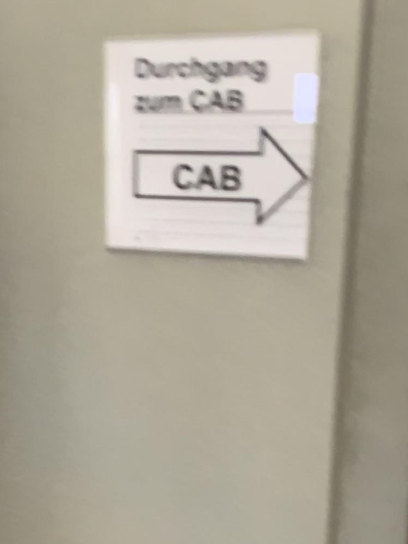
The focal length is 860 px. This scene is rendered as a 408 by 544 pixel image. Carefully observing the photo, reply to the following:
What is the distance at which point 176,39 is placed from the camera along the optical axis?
0.86 metres

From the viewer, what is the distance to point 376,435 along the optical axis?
2.72ft

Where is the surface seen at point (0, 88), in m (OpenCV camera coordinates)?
(-0.22, -0.20, 0.93)

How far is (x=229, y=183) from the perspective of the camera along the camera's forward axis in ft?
2.85

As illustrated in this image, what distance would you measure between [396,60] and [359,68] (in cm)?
4

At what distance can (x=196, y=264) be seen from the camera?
35.3 inches

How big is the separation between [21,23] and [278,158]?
306 mm

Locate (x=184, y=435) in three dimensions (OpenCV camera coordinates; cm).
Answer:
(-2, 18, 93)

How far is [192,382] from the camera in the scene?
3.00 ft

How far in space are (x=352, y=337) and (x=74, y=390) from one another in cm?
32

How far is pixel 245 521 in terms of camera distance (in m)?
0.92

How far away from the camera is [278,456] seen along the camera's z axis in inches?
35.4

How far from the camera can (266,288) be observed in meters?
0.88

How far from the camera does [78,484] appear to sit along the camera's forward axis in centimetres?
97

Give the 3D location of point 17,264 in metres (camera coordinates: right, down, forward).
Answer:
(-0.21, -0.01, 0.95)
